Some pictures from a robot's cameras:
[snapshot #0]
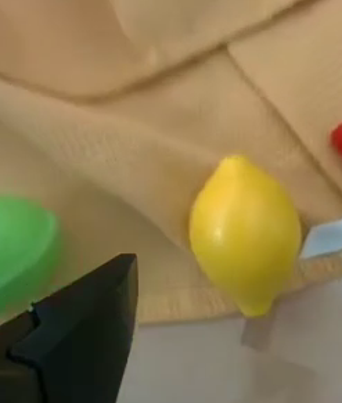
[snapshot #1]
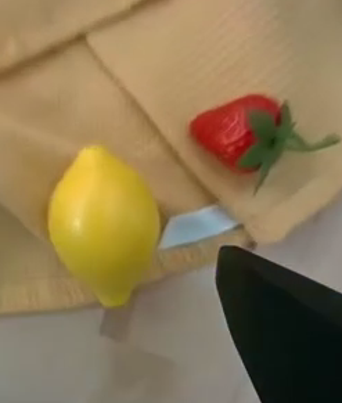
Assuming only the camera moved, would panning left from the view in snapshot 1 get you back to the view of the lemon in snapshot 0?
yes
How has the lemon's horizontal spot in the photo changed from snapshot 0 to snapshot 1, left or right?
left
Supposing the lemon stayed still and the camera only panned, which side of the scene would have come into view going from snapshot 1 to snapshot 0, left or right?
left
